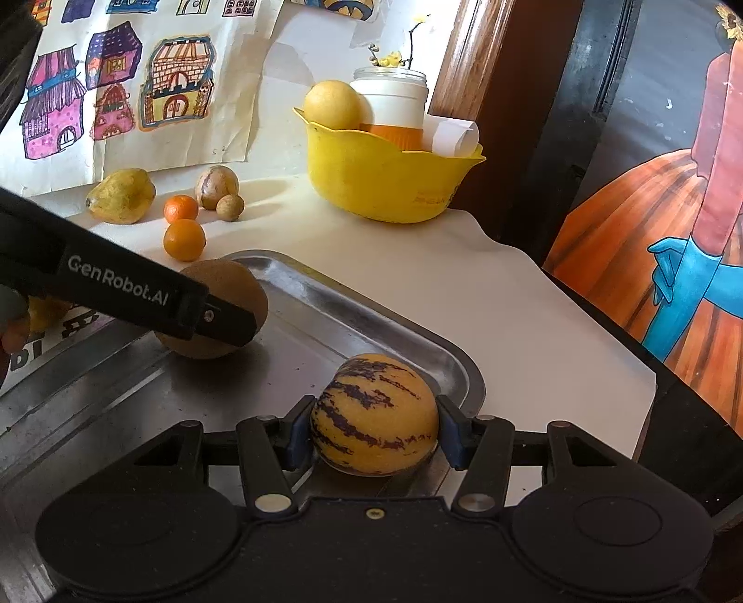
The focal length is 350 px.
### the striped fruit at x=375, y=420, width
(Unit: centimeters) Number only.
4.3

